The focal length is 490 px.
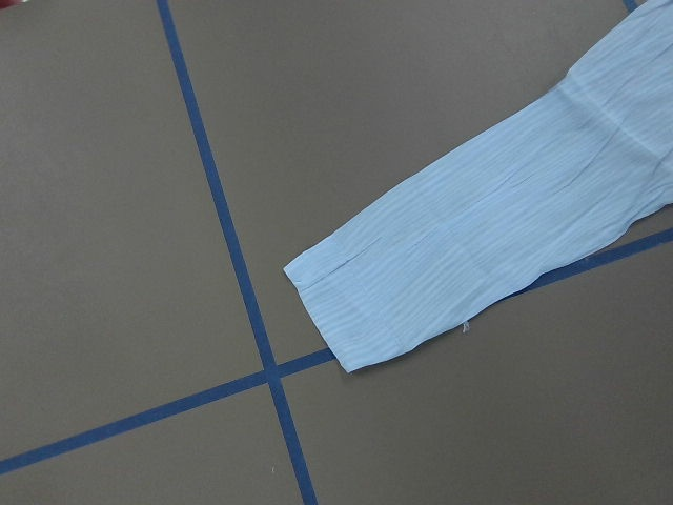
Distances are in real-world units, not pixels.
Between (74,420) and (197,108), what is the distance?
27.5cm

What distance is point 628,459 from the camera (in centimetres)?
36.3

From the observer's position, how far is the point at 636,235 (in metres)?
0.395

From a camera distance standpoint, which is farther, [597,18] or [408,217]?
[597,18]

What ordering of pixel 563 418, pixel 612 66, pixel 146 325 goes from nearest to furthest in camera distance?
pixel 563 418 → pixel 146 325 → pixel 612 66

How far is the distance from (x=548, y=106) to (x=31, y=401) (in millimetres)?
489

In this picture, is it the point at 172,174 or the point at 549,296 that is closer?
the point at 549,296

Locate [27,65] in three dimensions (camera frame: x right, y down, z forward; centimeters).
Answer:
(-28.2, -17.3, 44.4)

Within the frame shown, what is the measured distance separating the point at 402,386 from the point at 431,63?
277 mm

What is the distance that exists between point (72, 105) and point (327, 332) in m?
0.304

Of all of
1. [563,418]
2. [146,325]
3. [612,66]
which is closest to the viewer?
[563,418]

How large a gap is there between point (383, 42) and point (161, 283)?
0.932 ft

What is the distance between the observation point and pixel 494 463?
0.366 meters

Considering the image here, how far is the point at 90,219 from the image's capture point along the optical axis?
1.357ft

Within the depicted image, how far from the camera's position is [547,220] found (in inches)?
15.68

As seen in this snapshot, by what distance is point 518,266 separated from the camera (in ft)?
1.285

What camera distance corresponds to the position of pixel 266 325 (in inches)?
15.42

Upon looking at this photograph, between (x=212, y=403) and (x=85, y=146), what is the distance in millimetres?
248

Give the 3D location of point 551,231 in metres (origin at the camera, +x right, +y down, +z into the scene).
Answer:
(0.174, -0.019, 0.396)

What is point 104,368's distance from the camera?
389 mm

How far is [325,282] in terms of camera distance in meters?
0.394

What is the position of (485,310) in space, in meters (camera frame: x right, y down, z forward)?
(0.118, 0.044, 0.389)

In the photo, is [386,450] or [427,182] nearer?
[386,450]
